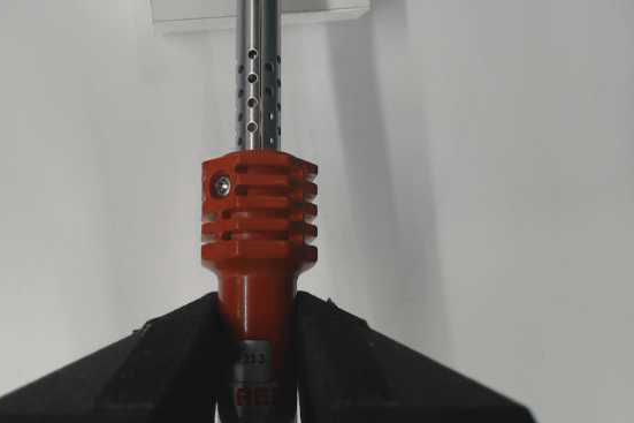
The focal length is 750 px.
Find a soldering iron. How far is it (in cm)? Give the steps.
Pixel: (257, 382)
Edge pixels: (207, 267), (307, 267)
Apparent size = 307 - 207 = 100 px
True size ≈ 2.0 cm
Distance = focal length × true size / apparent size = 750 × 2.0 / 100 = 15.0 cm
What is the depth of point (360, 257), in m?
0.21
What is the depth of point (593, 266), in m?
0.22
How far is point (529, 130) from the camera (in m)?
0.21
